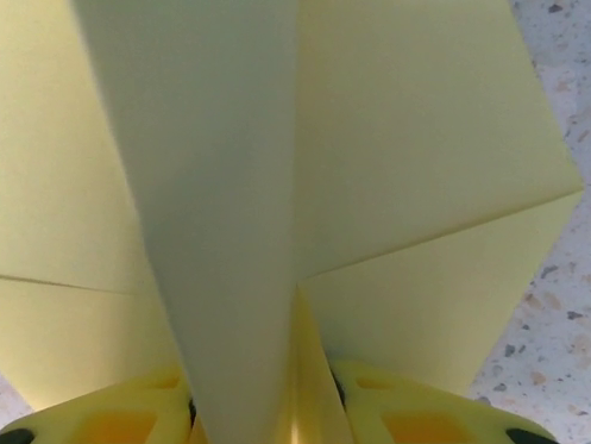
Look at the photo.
1. up or down, tool frame, gripper line to the paper plane located at (x=413, y=122), how far
Up 4.9 cm.
2. Determine the axial distance between the fingertips and the paper plane located at (x=413, y=122).
About 1.5 cm.
3. What's the sideways correction so the jaws line up with the paper plane located at (x=413, y=122)?
Right 2.6 cm.
